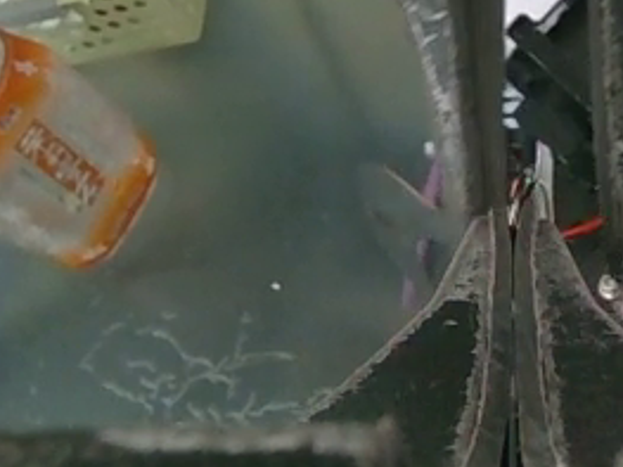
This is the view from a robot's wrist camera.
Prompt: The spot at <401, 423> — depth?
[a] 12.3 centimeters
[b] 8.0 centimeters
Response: b

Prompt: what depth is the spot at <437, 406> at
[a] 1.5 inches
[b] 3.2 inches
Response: b

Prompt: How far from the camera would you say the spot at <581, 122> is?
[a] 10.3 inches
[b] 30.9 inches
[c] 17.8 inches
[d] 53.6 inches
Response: c

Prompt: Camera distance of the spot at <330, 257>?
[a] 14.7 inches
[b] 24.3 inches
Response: b

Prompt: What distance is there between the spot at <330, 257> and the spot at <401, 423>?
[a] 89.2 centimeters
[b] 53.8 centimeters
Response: b

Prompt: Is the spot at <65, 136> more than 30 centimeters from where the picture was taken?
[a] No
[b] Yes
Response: b

